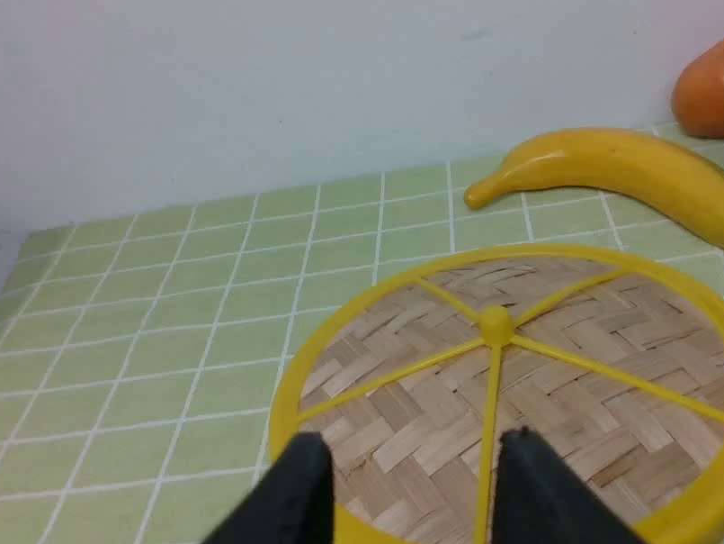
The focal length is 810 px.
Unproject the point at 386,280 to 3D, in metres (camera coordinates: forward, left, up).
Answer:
(0.433, -0.013, -0.005)

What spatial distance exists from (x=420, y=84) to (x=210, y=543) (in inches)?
19.09

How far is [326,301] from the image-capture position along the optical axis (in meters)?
0.457

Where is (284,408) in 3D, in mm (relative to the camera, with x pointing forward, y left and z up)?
(366, 35, -61)

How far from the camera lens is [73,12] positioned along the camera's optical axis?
527 mm

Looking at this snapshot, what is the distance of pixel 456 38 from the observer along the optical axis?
0.527 meters

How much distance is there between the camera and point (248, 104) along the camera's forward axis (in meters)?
0.554

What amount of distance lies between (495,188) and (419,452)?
0.758 ft

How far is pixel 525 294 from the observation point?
0.381m

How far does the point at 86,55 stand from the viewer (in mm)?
541

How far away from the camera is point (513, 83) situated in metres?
0.539

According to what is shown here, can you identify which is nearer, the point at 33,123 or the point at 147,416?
the point at 147,416

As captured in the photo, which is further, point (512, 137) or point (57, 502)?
point (512, 137)

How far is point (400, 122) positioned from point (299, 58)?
8.0 centimetres

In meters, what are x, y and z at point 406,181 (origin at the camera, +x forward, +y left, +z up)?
(0.555, -0.030, 0.062)

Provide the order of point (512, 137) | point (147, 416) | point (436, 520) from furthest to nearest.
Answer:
point (512, 137) → point (147, 416) → point (436, 520)

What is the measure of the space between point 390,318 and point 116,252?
0.243 metres

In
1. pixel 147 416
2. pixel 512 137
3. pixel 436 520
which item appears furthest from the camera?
pixel 512 137

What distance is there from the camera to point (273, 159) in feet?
1.887

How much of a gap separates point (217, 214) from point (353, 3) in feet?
0.555

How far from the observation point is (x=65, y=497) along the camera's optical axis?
0.371m

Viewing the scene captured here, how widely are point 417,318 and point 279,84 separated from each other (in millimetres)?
234

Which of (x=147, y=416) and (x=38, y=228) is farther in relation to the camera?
(x=38, y=228)
